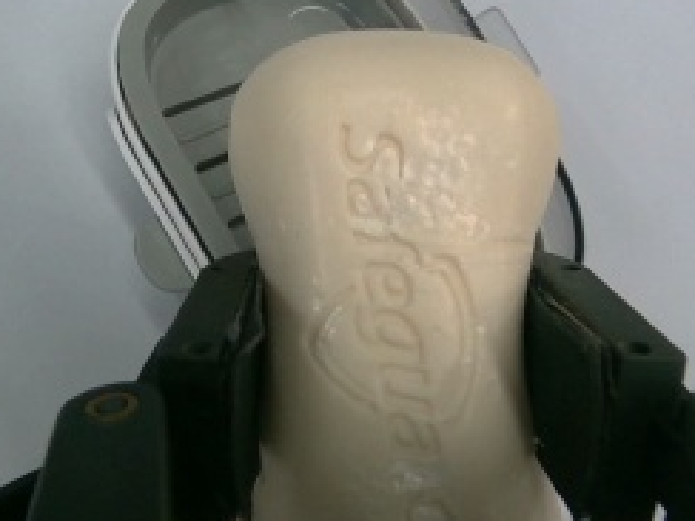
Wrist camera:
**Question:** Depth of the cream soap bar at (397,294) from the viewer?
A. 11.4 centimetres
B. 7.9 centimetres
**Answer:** B

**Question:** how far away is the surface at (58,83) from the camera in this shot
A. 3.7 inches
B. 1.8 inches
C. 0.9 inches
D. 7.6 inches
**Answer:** D

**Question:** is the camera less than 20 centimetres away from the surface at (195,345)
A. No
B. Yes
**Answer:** B

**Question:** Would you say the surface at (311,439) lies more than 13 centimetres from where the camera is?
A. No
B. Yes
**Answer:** A

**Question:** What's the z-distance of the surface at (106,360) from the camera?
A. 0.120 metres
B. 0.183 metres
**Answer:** B

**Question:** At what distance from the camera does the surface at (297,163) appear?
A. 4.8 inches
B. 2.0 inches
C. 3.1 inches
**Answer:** C

